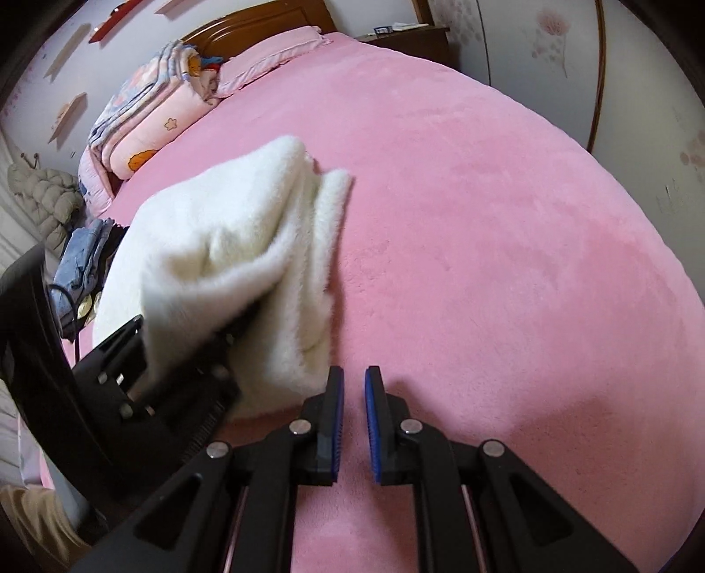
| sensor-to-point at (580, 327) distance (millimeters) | 119 |
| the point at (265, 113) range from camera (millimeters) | 493 |
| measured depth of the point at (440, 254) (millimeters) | 173 |
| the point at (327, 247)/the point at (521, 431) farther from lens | point at (327, 247) |
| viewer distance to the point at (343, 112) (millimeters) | 348 |
